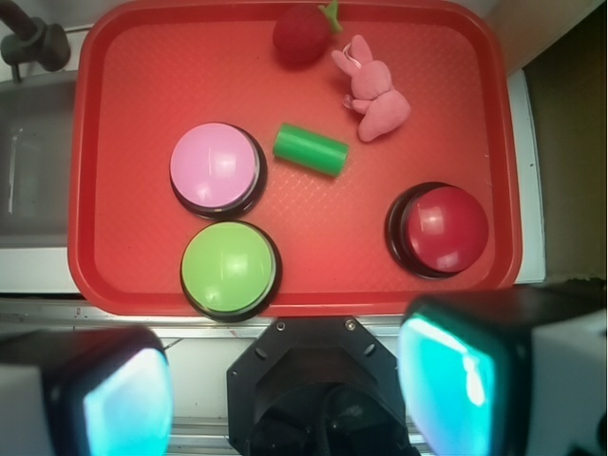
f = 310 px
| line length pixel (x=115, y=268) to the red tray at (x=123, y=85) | 17.3cm |
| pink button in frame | yes |
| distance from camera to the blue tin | not in frame |
